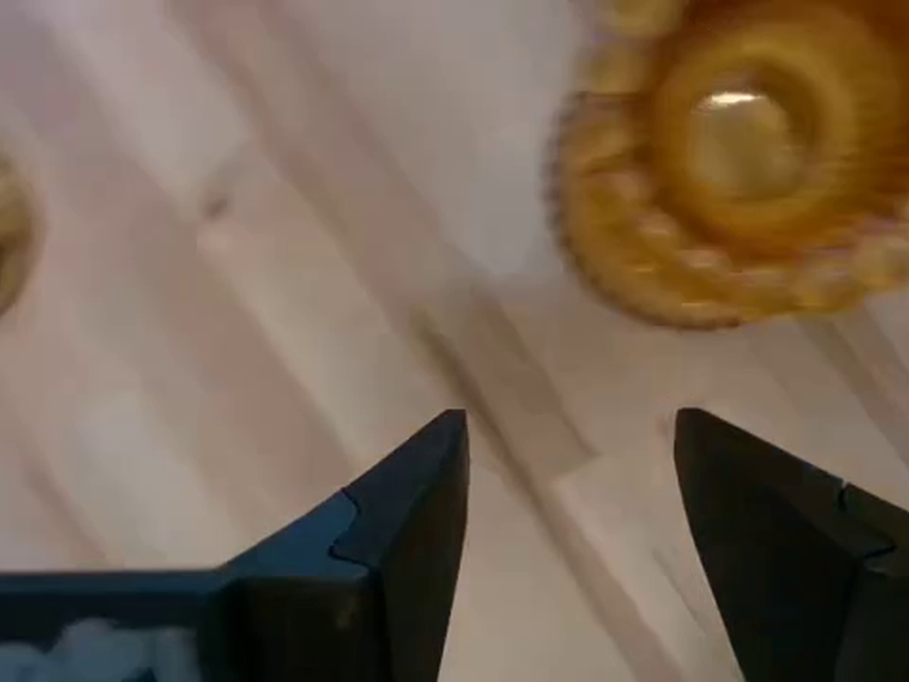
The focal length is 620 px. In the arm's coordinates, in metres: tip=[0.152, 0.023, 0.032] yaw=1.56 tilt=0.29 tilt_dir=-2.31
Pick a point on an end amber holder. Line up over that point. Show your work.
End amber holder: at (784, 133)
Spot straight below the gripper: (607, 386)
Error right in the picture ≈ 0.036 m
Error up in the picture ≈ 0.057 m
Picture right, in the arm's axes = (cos(yaw), sin(yaw)) = (cos(1.56), sin(1.56)) = (0.011, 1.000)
Picture up, in the arm's axes = (-sin(yaw), cos(yaw)) = (-1.000, 0.011)
Move = error right · picture right + error up · picture up = 0.036 · (0.011, 1.000) + 0.057 · (-1.000, 0.011) = (-0.057, 0.037) m
Target = tip + move = (0.152, 0.023) + (-0.057, 0.037) = (0.095, 0.060) m
Distance to move = √((-0.057)² + 0.037²) = 0.068 m
Lined up before moving (within 0.02 m)? 0.068 ≥ 0.02, so no
